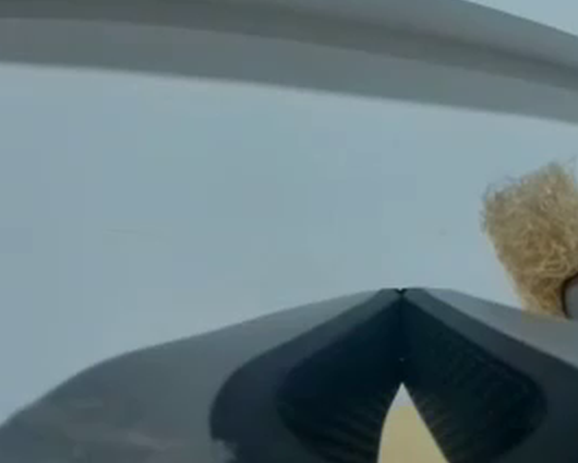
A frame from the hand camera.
Prompt: Please estimate how far pixel column 504, row 156 lies from pixel column 241, row 254. [centimeters] Digits only.
Response: 55

Prompt: Check: pixel column 92, row 14 nearer than 100 cm to camera? (Y/N)
Response: Y

Prompt: How much distance separates the camera from pixel column 504, row 156, in centimeters? Digits only.
Response: 57

Prompt: Say the depth of pixel column 345, row 206. [centimeters] Digits only.
Response: 57

Prompt: Work out how far pixel column 241, row 254 is from the camera's viewpoint. [centimeters] Digits only.
Response: 58

Prompt: Estimate the distance that separates pixel column 334, row 287 and pixel column 400, row 184. [centimeters] Digits only.
Response: 22

Prompt: What's the camera's distance to pixel column 151, row 232, in centimeters? Digits only.
Response: 57

Prompt: Tell me the distance between the camera and pixel column 400, row 184. [centimeters] Digits only.
Response: 57

